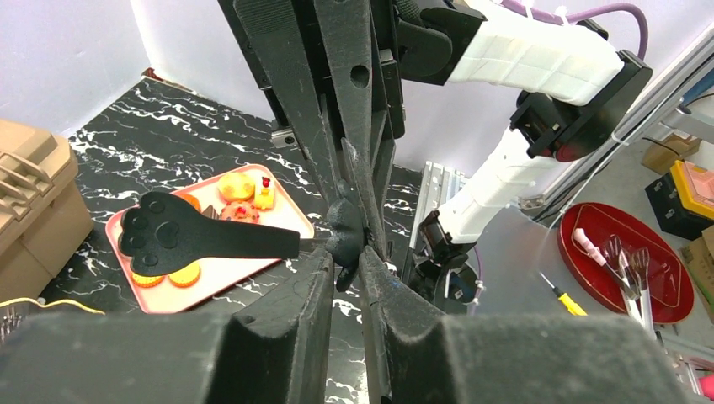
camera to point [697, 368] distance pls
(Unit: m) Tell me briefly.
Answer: Looking through the camera, point [697, 368] is about 0.699 m away.
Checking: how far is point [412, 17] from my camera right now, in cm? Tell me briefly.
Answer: Point [412, 17] lies at roughly 24.6 cm from the camera.
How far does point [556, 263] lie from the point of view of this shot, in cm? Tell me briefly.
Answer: The camera sees point [556, 263] at a depth of 77.8 cm.
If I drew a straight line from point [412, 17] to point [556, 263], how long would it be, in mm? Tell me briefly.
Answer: A straight line from point [412, 17] to point [556, 263] would be 713 mm long.
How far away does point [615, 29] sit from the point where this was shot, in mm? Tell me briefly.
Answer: The distance from the camera to point [615, 29] is 574 mm.
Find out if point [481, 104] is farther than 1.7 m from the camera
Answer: No
